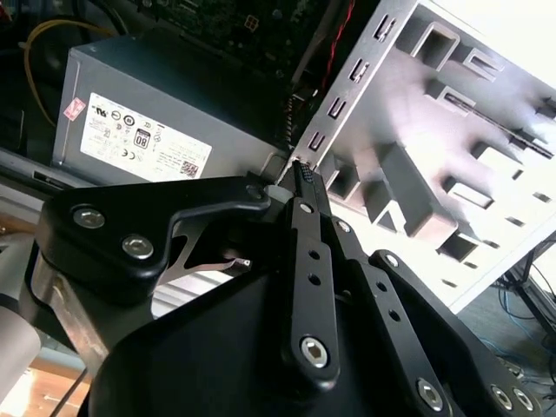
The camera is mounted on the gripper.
the surface at (425,43) distance from viewpoint	309 mm
Euclidean the surface at (155,99)–the surface at (425,43)	247 mm
camera-to-surface at (168,239) distance	82 mm
